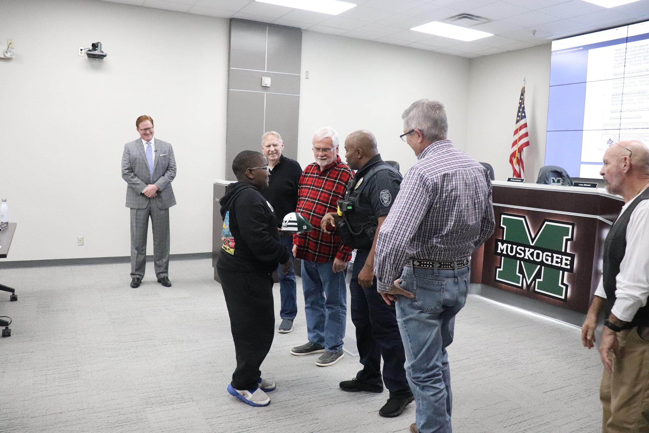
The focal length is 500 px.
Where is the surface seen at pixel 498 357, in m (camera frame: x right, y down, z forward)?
(1.21, 0.97, 3.47)

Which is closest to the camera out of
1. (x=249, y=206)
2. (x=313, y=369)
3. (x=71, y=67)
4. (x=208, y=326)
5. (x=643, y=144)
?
(x=643, y=144)

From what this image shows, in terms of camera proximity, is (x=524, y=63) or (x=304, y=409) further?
(x=524, y=63)

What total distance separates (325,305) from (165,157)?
2971 millimetres

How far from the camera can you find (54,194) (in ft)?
19.5

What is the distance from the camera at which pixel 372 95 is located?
314 inches

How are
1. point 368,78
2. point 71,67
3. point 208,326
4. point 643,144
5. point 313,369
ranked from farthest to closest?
point 368,78, point 71,67, point 208,326, point 313,369, point 643,144

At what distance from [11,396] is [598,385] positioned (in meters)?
3.32

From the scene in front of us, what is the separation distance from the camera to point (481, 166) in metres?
2.02

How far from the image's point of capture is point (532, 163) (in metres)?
7.86

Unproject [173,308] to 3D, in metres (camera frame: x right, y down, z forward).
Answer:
(-1.33, 0.81, 4.42)

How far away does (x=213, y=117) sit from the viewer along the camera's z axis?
22.2 ft

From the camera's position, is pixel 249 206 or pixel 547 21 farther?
pixel 547 21

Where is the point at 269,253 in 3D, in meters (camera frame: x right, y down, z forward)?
(-0.27, 0.18, 2.48)

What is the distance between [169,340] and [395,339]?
73.1 inches

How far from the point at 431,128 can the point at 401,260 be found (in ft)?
1.77

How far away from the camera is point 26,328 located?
373cm

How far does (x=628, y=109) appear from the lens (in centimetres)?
640

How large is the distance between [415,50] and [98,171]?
17.4 feet

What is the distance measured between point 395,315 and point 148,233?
16.3 feet

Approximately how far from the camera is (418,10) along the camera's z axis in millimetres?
6250

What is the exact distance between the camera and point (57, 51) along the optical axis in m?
5.79
